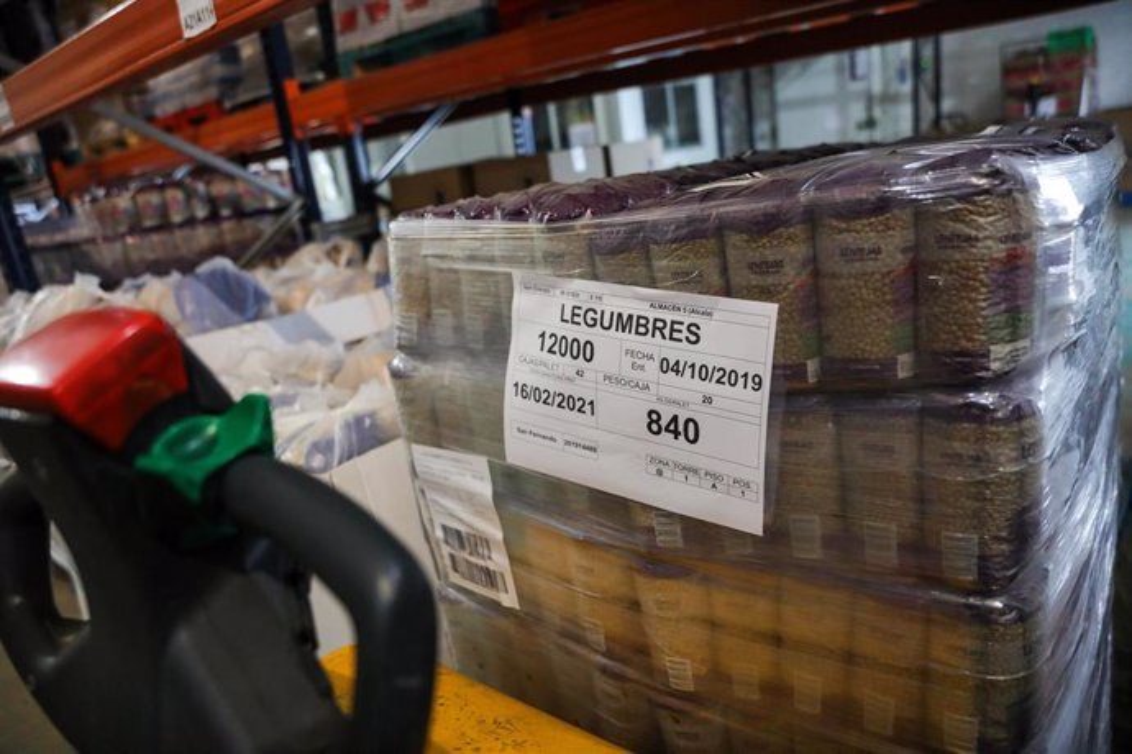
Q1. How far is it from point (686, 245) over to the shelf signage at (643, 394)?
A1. 5.8 inches

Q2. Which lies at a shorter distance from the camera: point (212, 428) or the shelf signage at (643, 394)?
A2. Point (212, 428)

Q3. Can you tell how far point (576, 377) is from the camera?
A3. 37.1 inches

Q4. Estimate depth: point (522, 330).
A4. 38.4 inches

